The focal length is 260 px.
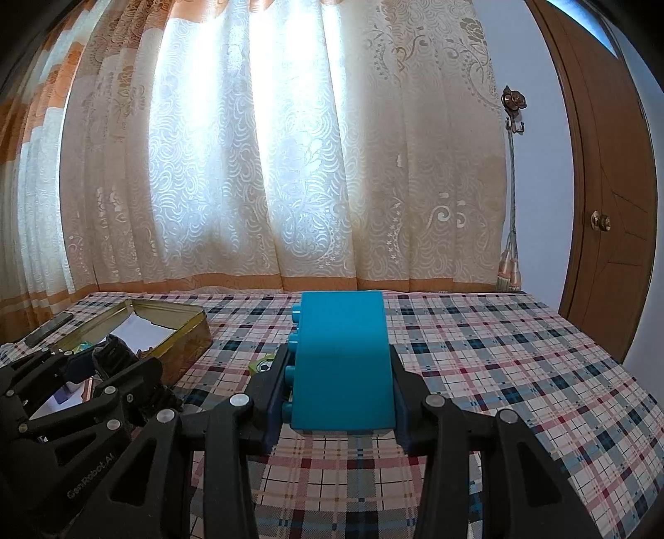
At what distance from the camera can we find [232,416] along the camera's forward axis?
0.07m

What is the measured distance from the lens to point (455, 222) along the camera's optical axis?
1.409 feet

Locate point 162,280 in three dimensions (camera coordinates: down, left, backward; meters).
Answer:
(-0.011, 0.408, -0.502)

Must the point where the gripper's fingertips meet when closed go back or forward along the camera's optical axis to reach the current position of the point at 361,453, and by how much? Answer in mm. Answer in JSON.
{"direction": "forward", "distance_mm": 41}

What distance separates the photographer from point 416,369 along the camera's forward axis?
27.1 cm

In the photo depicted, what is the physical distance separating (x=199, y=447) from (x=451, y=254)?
1.611ft

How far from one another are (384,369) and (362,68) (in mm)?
496

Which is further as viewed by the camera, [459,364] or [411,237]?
[411,237]

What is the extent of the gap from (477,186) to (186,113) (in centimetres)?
60.9

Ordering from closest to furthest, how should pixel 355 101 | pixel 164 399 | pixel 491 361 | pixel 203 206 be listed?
pixel 164 399
pixel 491 361
pixel 355 101
pixel 203 206

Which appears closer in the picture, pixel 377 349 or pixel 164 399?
pixel 377 349

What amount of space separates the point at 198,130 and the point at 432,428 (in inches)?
23.01

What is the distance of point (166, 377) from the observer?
0.23m

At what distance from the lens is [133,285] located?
1.694 ft

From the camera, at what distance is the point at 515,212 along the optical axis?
1.533 feet

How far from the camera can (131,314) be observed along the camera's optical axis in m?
0.35

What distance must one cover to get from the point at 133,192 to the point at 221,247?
0.877 feet

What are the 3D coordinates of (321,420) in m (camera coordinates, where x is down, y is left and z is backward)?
(0.047, 0.005, -0.080)

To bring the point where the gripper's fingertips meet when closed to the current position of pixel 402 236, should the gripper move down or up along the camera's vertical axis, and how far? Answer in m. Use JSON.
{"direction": "up", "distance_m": 0.127}

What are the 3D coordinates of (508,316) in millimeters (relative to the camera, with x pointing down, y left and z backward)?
(55, -308, -373)

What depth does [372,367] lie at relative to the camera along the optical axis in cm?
9.4

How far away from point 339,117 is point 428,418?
46.8cm

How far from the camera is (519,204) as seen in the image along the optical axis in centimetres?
46.2

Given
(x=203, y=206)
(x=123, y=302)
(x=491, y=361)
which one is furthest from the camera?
(x=203, y=206)

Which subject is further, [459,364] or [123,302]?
[123,302]

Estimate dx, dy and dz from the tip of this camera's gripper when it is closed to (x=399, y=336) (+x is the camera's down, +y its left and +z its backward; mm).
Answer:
(35, -89, -215)

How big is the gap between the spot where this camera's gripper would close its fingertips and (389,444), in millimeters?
115
